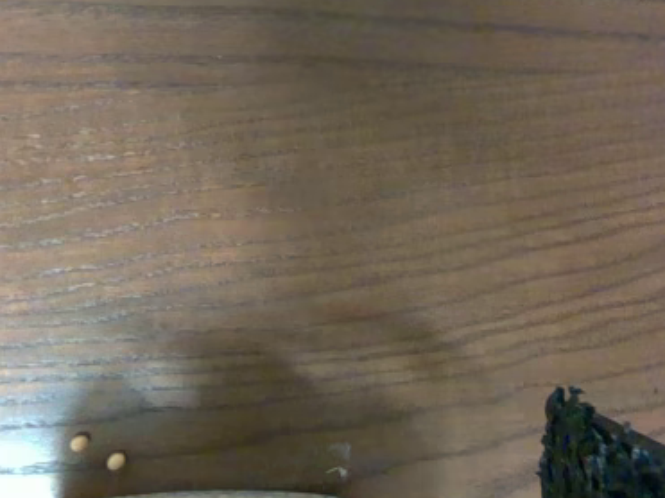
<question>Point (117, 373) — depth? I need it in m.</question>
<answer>Estimated at 0.209 m.</answer>
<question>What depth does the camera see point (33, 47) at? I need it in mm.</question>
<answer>203 mm from the camera.</answer>
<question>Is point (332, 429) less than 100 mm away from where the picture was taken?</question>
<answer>No.</answer>
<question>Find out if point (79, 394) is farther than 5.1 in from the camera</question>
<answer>Yes.</answer>
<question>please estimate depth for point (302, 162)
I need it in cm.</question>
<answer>About 22.0 cm from the camera.</answer>
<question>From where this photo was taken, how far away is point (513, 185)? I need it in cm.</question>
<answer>Around 23.4 cm.</answer>
